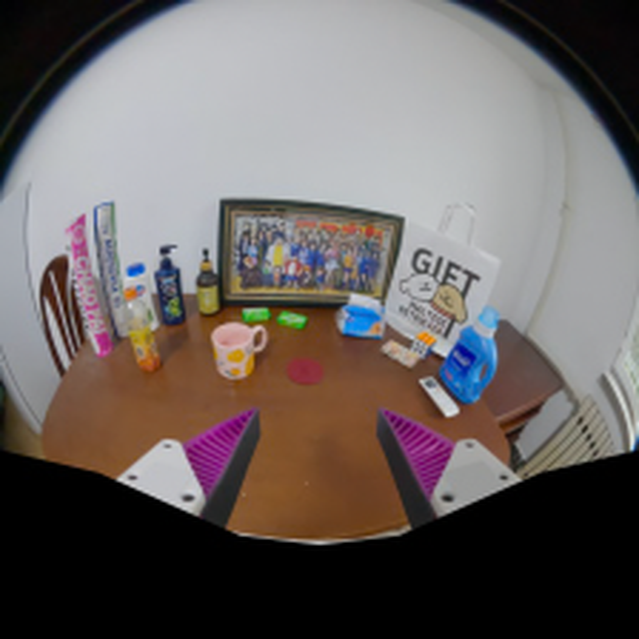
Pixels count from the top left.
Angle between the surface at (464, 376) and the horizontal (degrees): 83°
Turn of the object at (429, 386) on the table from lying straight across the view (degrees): 73°
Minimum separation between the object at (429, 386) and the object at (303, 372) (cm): 26 centimeters
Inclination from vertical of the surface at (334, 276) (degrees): 9°
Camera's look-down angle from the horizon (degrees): 31°
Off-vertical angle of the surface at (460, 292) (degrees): 3°
